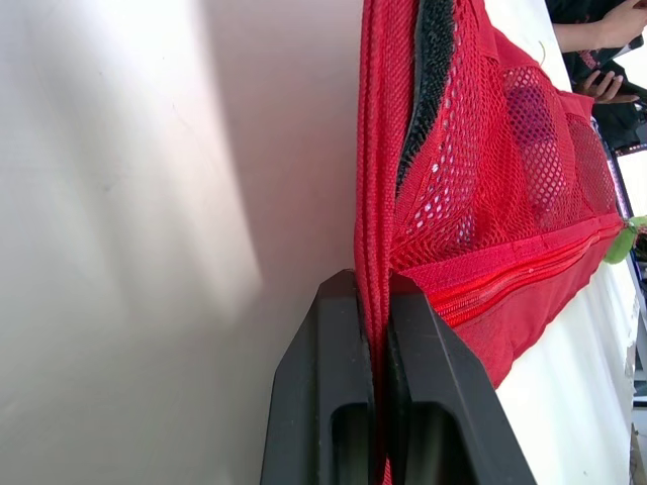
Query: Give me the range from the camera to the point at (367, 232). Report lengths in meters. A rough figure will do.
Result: Approx. 0.08 metres
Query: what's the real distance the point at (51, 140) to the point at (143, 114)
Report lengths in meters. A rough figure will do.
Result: Approx. 0.02 metres
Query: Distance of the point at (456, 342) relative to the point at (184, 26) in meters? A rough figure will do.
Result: Approx. 0.09 metres
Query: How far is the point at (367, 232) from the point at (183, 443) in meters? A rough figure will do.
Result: Approx. 0.05 metres
